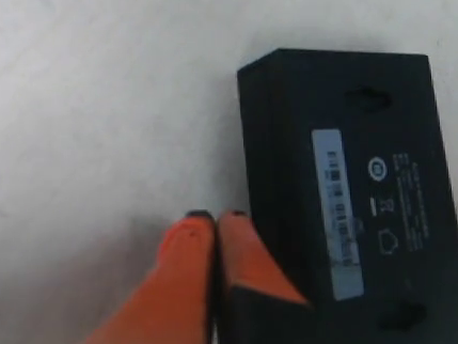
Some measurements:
From end to end, how long is the pale label?
1.5 inches

